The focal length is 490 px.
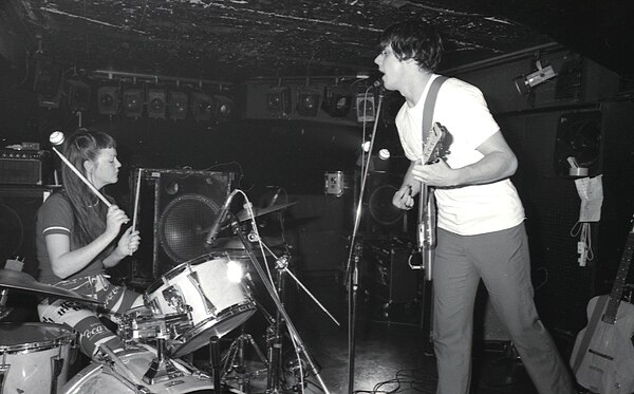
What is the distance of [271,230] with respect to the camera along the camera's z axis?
7.27 m

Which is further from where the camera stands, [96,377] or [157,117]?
[157,117]

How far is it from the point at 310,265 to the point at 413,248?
3.04m

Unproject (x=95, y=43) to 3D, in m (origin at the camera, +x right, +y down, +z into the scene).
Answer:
(-2.83, -1.96, 6.20)

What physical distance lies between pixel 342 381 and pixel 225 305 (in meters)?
1.73

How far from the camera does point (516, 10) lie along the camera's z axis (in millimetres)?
3262

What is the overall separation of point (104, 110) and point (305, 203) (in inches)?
143

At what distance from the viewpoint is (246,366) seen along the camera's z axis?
13.4 feet

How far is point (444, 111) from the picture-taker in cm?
240

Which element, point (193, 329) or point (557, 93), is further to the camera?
point (557, 93)

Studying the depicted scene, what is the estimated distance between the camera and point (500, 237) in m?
2.36

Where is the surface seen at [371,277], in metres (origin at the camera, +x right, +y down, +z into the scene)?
(0.71, 1.05, 6.32)

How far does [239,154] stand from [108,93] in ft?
7.48

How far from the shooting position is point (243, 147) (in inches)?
334

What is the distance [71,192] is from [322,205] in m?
6.11

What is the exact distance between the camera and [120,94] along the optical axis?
763 cm

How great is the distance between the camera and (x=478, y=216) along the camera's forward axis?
2.39 m

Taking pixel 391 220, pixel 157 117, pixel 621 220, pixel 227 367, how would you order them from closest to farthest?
pixel 227 367 → pixel 621 220 → pixel 391 220 → pixel 157 117

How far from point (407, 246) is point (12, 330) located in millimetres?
4293

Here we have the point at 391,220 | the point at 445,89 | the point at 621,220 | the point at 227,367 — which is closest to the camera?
the point at 445,89

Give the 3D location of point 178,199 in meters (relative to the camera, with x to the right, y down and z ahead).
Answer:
(-1.31, 0.02, 4.57)

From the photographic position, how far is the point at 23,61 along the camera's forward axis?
560 cm

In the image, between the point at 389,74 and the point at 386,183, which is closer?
the point at 389,74
